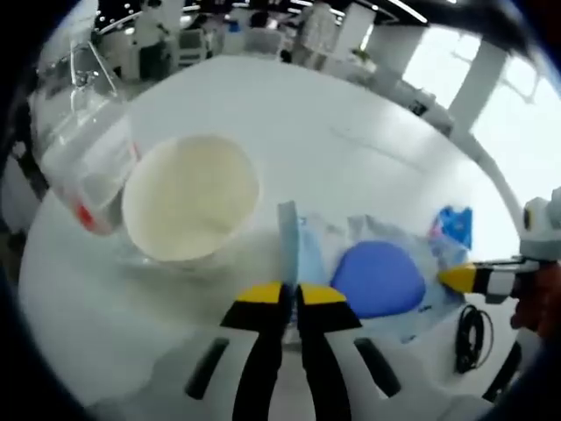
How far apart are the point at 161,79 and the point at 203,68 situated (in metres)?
2.682

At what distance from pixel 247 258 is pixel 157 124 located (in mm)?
249

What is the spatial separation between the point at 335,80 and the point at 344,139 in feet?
1.747

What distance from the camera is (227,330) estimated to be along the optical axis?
6.3 centimetres

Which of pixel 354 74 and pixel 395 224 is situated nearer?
pixel 395 224

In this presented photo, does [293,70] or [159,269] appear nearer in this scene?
[159,269]

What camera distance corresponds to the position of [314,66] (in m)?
2.145

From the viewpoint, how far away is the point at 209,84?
1.098ft

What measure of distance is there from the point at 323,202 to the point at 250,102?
0.808ft

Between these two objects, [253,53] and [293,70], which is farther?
[253,53]

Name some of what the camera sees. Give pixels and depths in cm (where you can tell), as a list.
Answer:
- black cable [472, 331]
- round white desk [368, 132]: 35.7 cm

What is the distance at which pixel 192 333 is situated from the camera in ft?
0.314

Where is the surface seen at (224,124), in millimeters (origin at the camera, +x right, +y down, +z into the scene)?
(-94, -122, 245)

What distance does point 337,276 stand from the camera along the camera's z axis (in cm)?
13.9

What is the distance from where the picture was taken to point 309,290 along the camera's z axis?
0.099m

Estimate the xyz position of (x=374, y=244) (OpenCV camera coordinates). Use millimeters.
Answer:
(84, 36, 164)

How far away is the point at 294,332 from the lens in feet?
0.330

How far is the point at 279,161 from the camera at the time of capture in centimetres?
22.0
